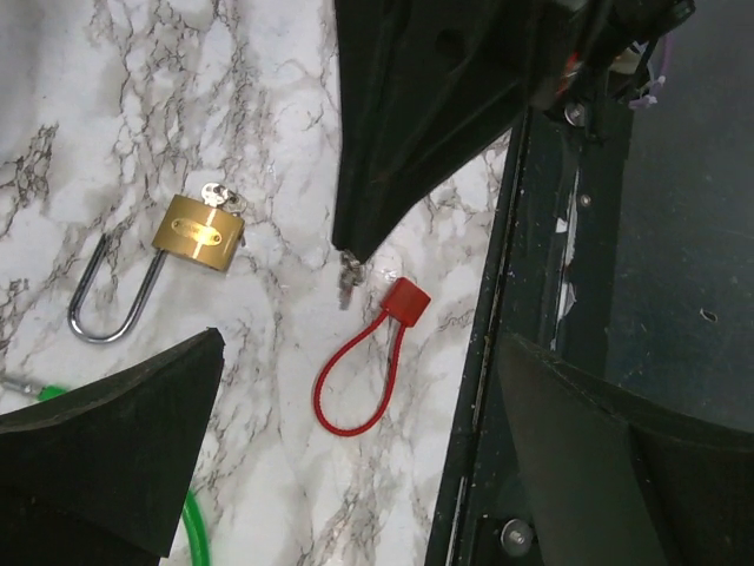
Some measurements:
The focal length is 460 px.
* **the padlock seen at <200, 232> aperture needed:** 6 cm.
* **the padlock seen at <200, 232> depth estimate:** 35 cm.
